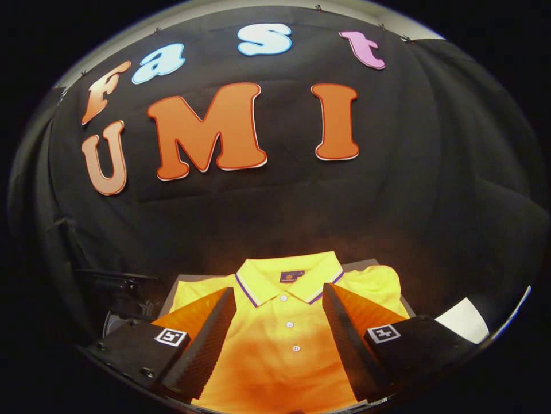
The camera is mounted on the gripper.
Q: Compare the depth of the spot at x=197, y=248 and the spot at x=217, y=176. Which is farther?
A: the spot at x=197, y=248
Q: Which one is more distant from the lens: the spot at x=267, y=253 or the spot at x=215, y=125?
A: the spot at x=267, y=253
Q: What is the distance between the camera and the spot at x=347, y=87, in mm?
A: 466 mm
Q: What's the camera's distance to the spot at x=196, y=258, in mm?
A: 703 mm
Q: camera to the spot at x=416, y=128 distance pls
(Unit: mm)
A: 513 mm
